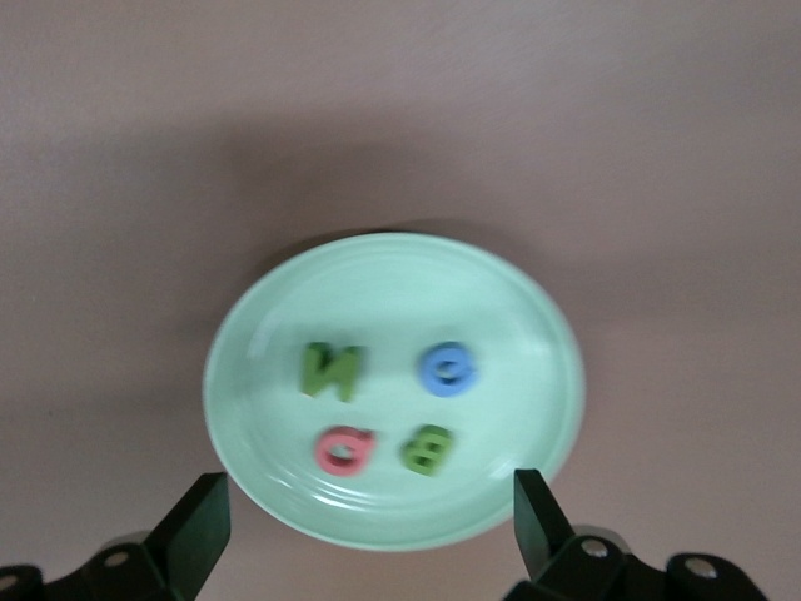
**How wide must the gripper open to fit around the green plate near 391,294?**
0.196 metres

